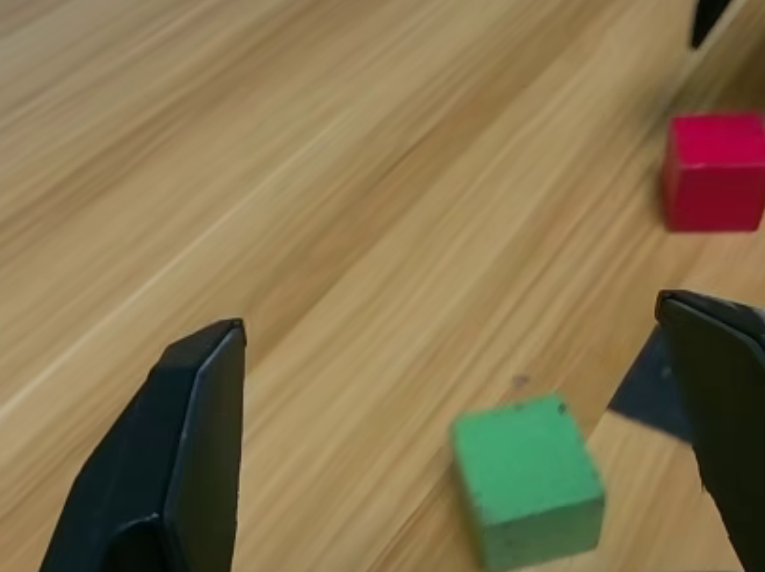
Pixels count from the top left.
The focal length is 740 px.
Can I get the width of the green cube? 0.042 metres or so.
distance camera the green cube Around 0.231 metres.
